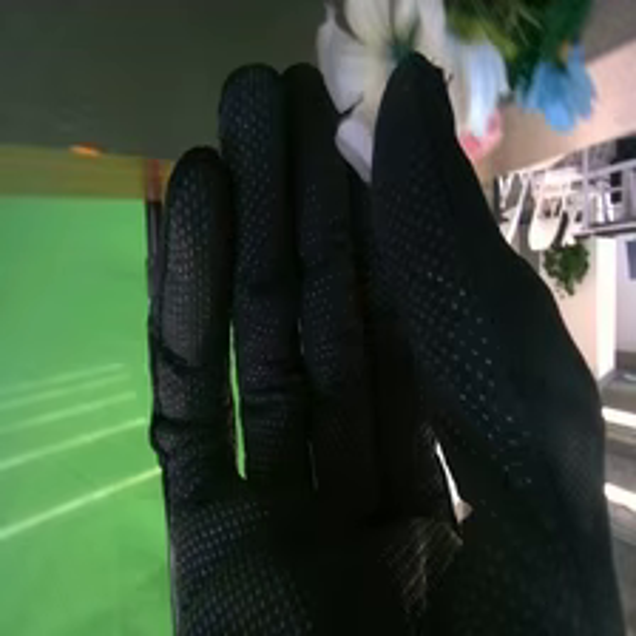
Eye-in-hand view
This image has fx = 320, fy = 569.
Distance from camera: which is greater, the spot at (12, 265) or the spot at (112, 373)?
the spot at (112, 373)
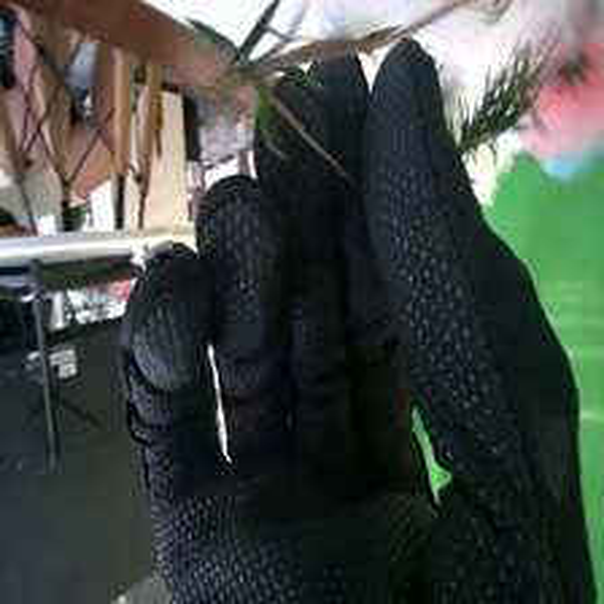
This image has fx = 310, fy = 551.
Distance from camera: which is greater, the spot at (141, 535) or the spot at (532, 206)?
the spot at (532, 206)
